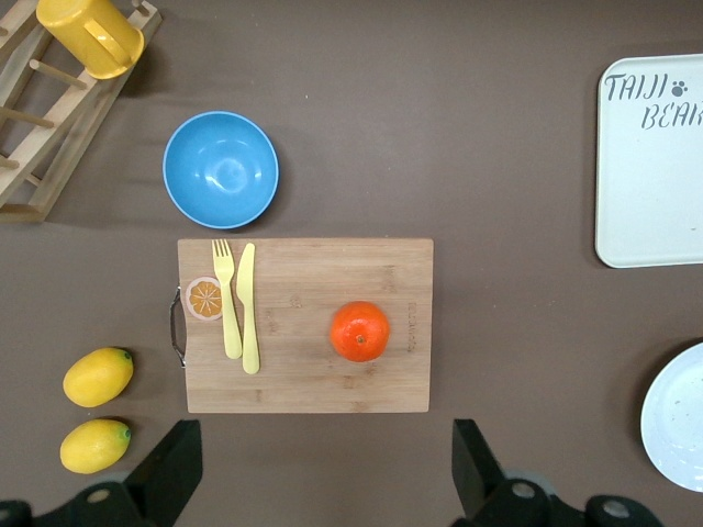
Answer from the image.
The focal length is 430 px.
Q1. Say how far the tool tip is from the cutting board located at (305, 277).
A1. 0.396 meters

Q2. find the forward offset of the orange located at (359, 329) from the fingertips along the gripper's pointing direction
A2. 0.338 meters

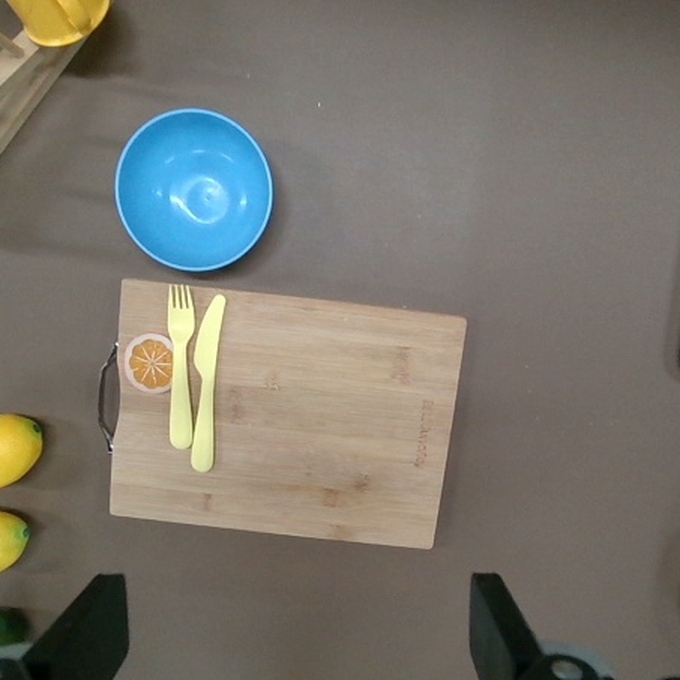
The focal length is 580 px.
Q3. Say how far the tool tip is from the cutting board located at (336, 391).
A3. 0.401 meters

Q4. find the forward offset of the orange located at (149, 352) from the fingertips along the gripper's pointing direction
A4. 0.394 meters

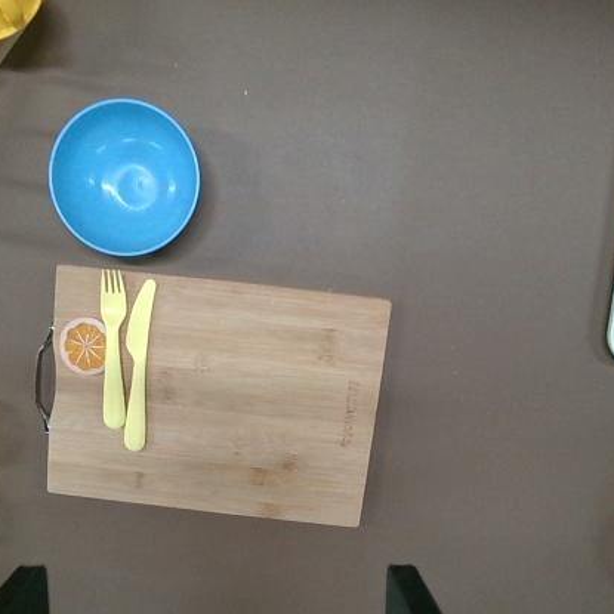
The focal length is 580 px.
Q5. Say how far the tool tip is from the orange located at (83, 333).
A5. 0.441 meters

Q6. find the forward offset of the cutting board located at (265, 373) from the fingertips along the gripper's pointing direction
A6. 0.409 meters

